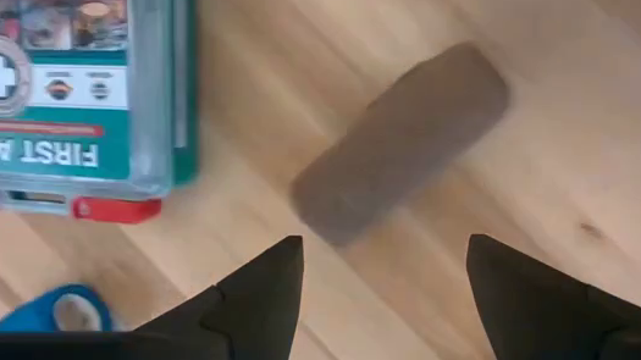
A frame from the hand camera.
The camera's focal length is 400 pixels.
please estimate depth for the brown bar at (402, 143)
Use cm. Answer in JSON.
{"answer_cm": 18.2}

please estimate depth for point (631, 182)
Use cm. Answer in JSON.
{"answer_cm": 17.6}

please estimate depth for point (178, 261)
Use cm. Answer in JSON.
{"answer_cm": 24.0}

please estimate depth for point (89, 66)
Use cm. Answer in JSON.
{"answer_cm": 18.2}

